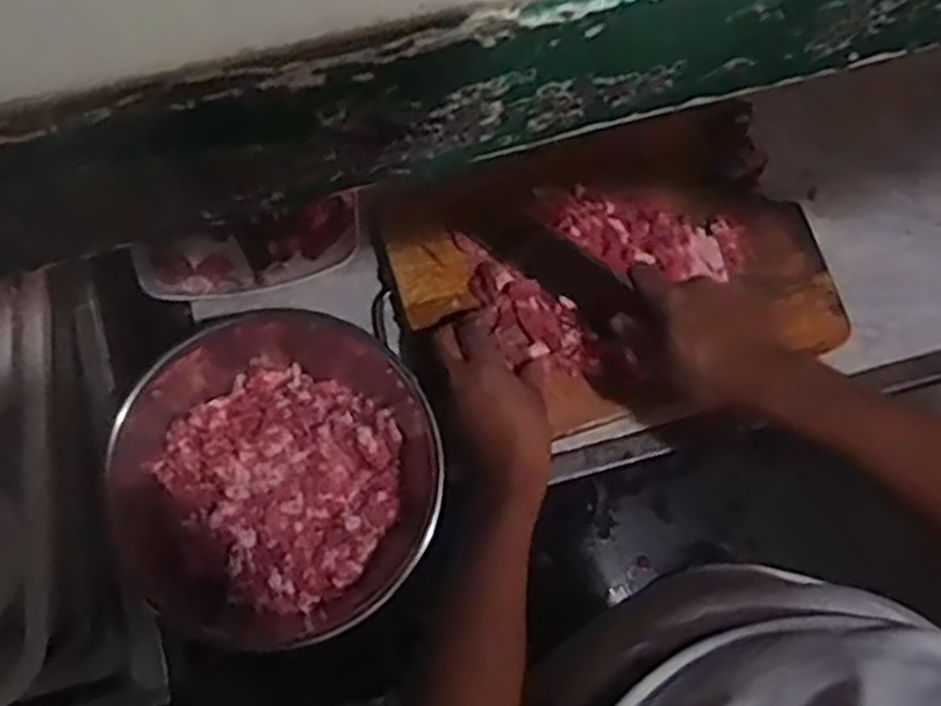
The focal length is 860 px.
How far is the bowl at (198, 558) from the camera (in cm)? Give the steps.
Opposite edges: (275, 308), (275, 652)
Physical span ≈ 27.7 cm
Span in pixels = 652 - 308 = 344 px
Depth = focal length × physical span / span in pixels = 860 × 27.7 / 344 = 69.2 cm
